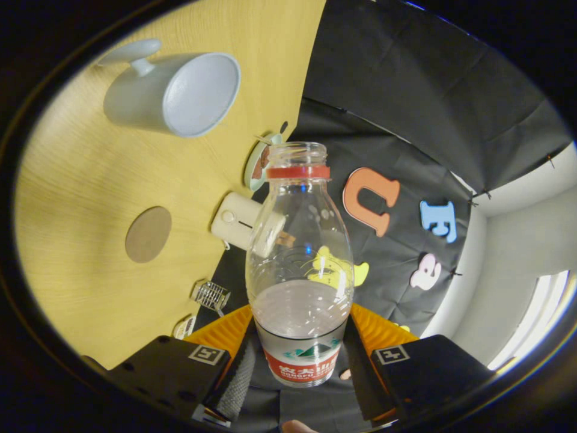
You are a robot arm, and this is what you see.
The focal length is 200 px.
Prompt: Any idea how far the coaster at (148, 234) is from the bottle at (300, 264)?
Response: Looks like 31.1 cm.

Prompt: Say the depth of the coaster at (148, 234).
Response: Somewhere near 27.7 cm.

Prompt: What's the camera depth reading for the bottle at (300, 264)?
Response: It's about 8.9 cm away.

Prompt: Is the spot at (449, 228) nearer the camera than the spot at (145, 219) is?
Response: nope

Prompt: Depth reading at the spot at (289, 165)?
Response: 9.6 cm or so.

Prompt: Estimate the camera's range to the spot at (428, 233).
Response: Depth: 95.1 cm.

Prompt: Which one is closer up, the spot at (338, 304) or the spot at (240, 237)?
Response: The spot at (338, 304) is closer.

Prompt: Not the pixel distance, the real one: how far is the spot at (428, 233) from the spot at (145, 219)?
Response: It's about 127.1 cm.

